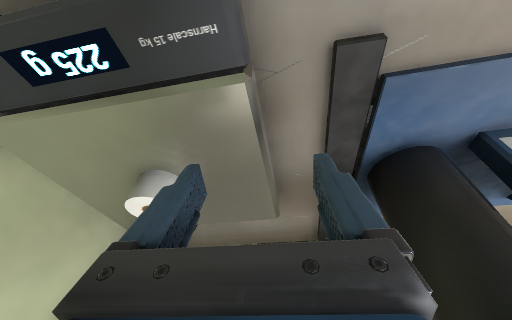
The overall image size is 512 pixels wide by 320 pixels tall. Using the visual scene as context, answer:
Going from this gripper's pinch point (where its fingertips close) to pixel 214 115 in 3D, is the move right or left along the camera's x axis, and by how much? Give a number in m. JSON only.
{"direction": "left", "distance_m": 0.041}

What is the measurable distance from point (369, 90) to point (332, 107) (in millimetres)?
39

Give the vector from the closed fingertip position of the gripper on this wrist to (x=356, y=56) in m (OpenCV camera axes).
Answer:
(0.093, -0.108, 0.036)

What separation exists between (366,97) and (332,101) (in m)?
0.034

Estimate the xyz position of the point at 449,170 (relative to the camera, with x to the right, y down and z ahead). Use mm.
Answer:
(223, 12, 234)

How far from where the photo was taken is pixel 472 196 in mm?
210

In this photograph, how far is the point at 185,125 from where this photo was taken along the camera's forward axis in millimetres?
206

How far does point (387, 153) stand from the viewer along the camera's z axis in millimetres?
285

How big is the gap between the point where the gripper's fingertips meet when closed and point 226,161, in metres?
0.099

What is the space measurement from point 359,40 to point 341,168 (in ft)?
0.578

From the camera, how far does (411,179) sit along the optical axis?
0.241 m

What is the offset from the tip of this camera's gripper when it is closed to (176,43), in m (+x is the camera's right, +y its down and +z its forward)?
(-0.063, -0.103, 0.006)

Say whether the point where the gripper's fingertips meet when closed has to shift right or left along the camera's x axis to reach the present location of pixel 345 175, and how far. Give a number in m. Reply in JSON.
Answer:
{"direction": "right", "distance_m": 0.049}

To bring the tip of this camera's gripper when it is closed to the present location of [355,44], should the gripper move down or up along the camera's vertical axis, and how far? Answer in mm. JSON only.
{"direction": "up", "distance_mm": 115}

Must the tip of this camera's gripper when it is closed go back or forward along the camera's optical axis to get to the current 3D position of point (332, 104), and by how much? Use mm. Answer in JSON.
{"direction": "forward", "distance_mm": 76}

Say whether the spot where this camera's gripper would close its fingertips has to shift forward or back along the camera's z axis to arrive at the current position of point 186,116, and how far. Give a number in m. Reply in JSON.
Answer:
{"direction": "forward", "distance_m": 0.045}

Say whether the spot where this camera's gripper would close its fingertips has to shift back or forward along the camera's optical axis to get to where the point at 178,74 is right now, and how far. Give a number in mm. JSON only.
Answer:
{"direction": "forward", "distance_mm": 24}

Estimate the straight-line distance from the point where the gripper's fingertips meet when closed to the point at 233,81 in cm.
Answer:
8.3

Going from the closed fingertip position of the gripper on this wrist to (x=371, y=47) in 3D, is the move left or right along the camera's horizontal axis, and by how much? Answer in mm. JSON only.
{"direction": "right", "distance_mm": 103}

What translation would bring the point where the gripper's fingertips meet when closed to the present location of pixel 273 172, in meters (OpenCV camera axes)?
(0.027, 0.008, 0.165)
